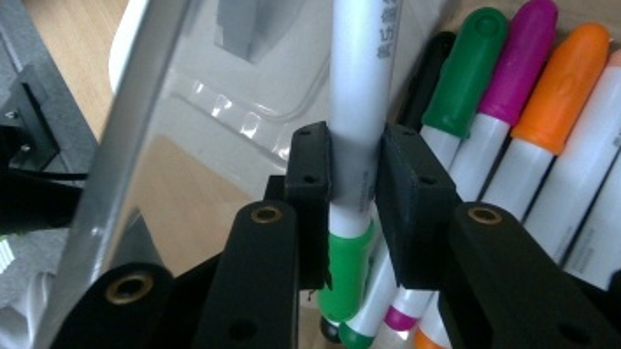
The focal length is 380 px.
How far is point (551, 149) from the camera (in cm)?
13.3
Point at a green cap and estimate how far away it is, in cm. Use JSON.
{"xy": [469, 64], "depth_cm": 13.9}
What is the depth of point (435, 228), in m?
0.072
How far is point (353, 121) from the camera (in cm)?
9.1
